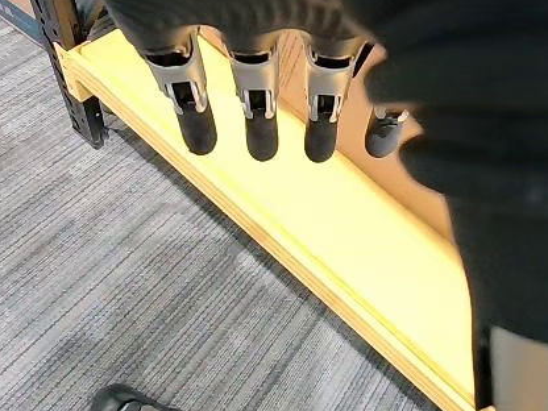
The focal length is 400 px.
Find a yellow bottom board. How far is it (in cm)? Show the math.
Position in the image: (368, 258)
Opposite edges: (272, 254), (351, 162)
Apparent size = sqrt((351 - 272)**2 + (254 - 162)**2) = 121 px
Physical size ~ 15.6 cm
Distance = focal length * physical size / apparent size = 400 * 15.6 / 121 = 51.6 cm
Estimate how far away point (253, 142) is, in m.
0.187
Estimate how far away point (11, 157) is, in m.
0.592
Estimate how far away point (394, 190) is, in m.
0.511
